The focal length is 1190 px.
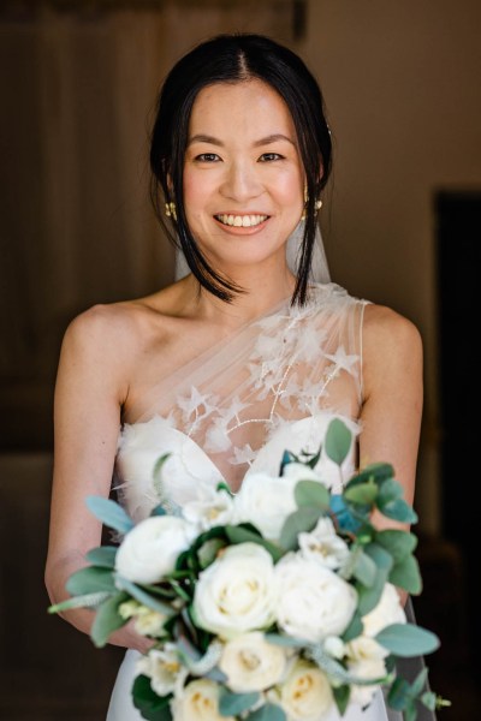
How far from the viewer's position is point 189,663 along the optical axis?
1.26 metres

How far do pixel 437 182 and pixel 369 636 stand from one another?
5797 mm

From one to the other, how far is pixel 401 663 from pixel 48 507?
2.40m

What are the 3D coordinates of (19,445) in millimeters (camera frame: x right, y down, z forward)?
(-1108, 426, 5988)

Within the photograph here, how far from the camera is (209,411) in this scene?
7.52 ft

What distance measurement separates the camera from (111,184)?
660 cm

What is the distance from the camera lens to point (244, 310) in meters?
2.40

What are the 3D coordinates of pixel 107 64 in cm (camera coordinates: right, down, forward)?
(-72, -161, 649)

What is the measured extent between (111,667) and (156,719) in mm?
3127

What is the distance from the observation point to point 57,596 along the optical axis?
6.16 feet

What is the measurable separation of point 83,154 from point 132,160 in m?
0.27

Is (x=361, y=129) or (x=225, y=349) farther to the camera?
(x=361, y=129)

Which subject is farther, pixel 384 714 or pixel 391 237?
pixel 391 237

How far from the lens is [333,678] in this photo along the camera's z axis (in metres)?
1.27

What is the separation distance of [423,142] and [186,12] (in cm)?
153

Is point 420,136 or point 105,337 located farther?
point 420,136

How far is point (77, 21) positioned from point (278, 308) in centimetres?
454

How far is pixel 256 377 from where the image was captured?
234 cm

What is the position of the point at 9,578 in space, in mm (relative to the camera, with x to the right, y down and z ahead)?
(-874, 824, 4504)

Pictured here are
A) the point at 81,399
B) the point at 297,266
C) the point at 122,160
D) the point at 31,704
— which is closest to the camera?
the point at 81,399

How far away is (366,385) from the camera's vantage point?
7.30 feet

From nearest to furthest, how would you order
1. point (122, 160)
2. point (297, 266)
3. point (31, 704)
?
1. point (297, 266)
2. point (31, 704)
3. point (122, 160)

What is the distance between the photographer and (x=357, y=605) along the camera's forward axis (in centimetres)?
127
